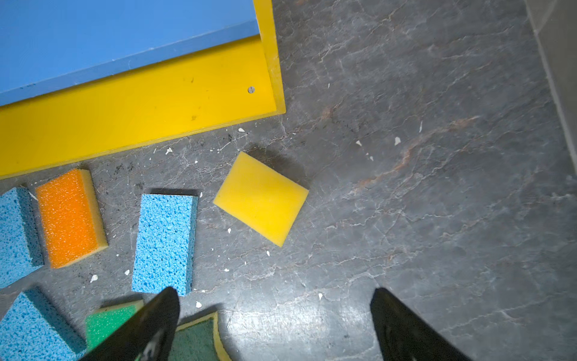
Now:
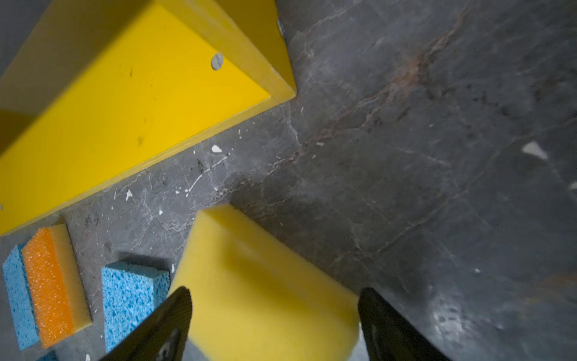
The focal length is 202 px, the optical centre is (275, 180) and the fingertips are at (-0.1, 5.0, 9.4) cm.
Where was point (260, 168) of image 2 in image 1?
[265, 141]
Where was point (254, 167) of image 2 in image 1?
[262, 140]
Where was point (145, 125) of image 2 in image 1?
[199, 110]
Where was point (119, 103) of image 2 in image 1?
[178, 94]
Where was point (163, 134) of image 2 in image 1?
[212, 117]
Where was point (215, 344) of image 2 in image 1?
[244, 210]
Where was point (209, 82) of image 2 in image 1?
[244, 97]
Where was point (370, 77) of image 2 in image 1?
[314, 111]
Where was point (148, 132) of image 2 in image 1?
[201, 114]
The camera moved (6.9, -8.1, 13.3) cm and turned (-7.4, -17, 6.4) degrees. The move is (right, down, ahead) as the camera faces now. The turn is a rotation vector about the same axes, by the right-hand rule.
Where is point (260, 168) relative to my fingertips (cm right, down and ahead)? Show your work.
Same point in image 1: (265, 141)
Lens distortion: small
With the camera's turn undone = (265, 141) rotated by (7.4, 17, -6.4) degrees = (320, 109)
Parallax in x = 320 − 260 = 60 px
Pixels from centre = 320 − 275 = 45 px
Depth = (focal length × move right − pixels from centre × move ahead) ÷ parallax = (202 × 6.9 − 45 × 13.3) ÷ 60 = (1393.8 − 598.5) ÷ 60 = 795.3 ÷ 60 = 13.3 cm
Right of the camera = (x − centre x) × depth ÷ focal length = (260 − 275) × 13.3 ÷ 202 = -1.0 cm
Down from the camera = (y − centre y) × depth ÷ focal length = (168 − 180) × 13.3 ÷ 202 = -0.8 cm
From the fingertips = (right, down, depth) − fingertips = (-1.0, -0.8, 13.3) − (-0.1, 5.0, 9.4) = (-0.9, -5.8, 3.9) cm
Between the fingers? no
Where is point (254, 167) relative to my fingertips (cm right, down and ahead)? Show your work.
Same point in image 1: (262, 140)
Lens distortion: small
With the camera's turn undone = (262, 140) rotated by (7.4, 17, -6.4) degrees = (317, 109)
Parallax in x = 317 − 254 = 63 px
Pixels from centre = 317 − 275 = 42 px
Depth = (focal length × move right − pixels from centre × move ahead) ÷ parallax = (202 × 6.9 − 42 × 13.3) ÷ 63 = (1393.8 − 558.6) ÷ 63 = 835.2 ÷ 63 = 13.3 cm
Right of the camera = (x − centre x) × depth ÷ focal length = (254 − 275) × 13.3 ÷ 202 = -1.4 cm
Down from the camera = (y − centre y) × depth ÷ focal length = (167 − 180) × 13.3 ÷ 202 = -0.9 cm
From the fingertips = (right, down, depth) − fingertips = (-1.4, -0.9, 13.3) − (-0.1, 5.0, 9.4) = (-1.3, -5.9, 3.9) cm
Between the fingers? no
